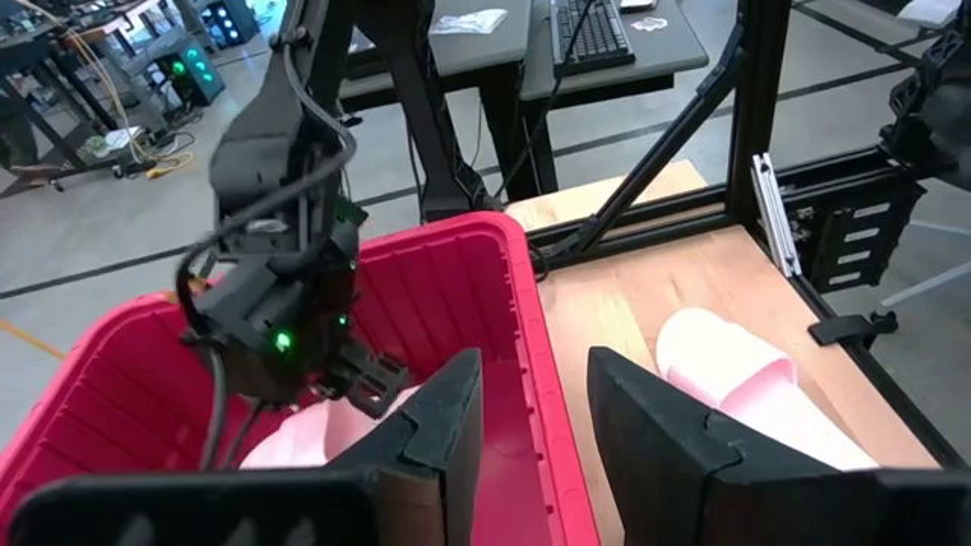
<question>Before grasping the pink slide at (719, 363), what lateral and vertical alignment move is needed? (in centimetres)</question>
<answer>Right by 20.7 centimetres, then down by 17.8 centimetres.</answer>
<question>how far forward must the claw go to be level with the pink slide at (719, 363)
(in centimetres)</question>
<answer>~31.2 centimetres.</answer>
